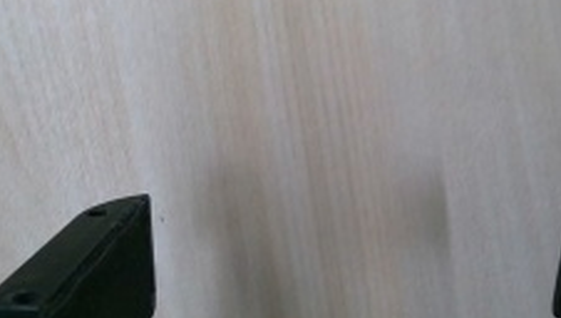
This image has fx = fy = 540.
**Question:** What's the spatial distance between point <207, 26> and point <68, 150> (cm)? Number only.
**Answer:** 4.4

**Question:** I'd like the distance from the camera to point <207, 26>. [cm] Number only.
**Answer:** 12.9

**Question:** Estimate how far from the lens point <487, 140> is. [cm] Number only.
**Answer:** 13.2

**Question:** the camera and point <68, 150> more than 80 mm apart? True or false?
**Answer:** True

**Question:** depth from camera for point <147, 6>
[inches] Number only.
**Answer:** 5.1

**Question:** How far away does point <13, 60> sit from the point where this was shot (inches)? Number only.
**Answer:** 5.1

